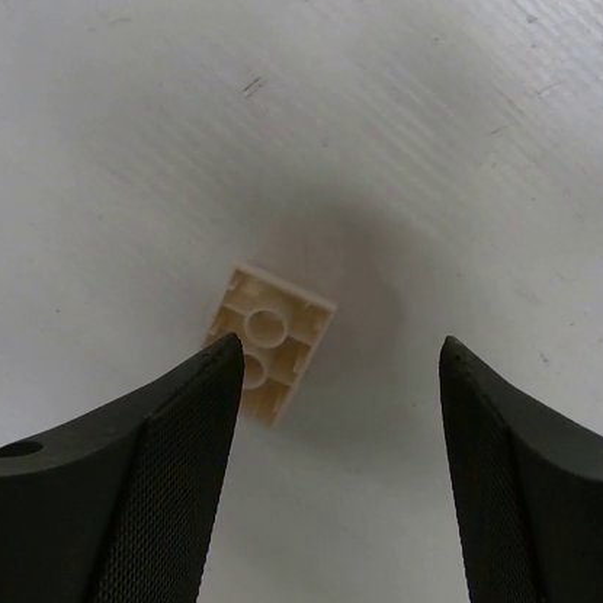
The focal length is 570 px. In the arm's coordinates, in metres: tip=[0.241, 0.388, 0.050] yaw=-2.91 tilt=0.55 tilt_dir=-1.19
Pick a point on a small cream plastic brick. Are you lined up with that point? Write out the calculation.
Small cream plastic brick: pixel (270, 345)
Spot straight below the gripper: (354, 300)
Gap right in the image ≈ -0.022 m
Gap up in the image ≈ -0.007 m
Image right, in the arm's axes = (cos(yaw), sin(yaw)) = (cos(-2.91), sin(-2.91)) = (-0.973, -0.230)
Image up, in the arm's axes = (-sin(yaw), cos(yaw)) = (0.230, -0.973)
Move = gap right * image right + gap up * image up = -0.022 * (-0.973, -0.230) + (-0.007) * (0.230, -0.973) = (0.020, 0.012) m
Goal = tip + move = (0.241, 0.388) + (0.020, 0.012) = (0.261, 0.400) m
Distance to move = sqrt(0.020^2 + 0.012^2) = 0.023 m
Lined up (within 0.02 m)? 0.023 >= 0.02, so no
